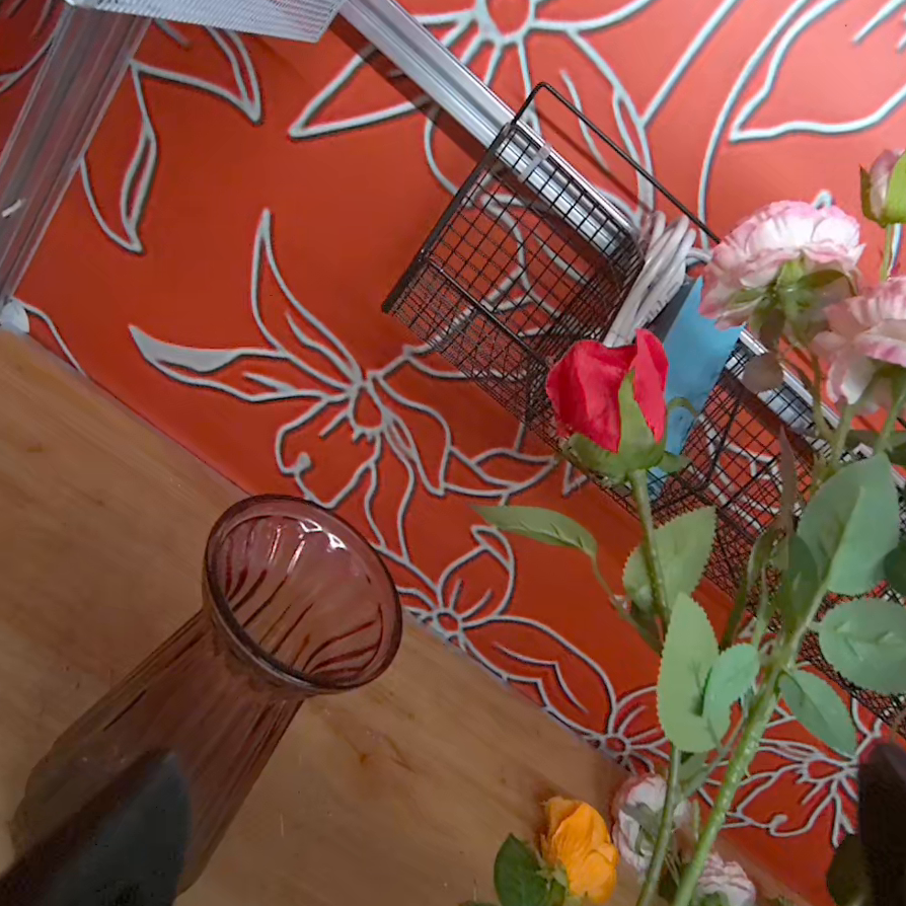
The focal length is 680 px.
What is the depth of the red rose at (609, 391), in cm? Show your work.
Real size ≈ 4.5 cm
Opposite edges: (600, 343), (619, 444)
Apparent size = √((619 - 600)² + (444 - 343)²) = 103 px
Distance from the camera = focal length × real size / apparent size = 680 × 4.5 / 103 = 29.7 cm
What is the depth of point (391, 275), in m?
0.581
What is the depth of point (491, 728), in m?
0.639
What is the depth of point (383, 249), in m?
0.574
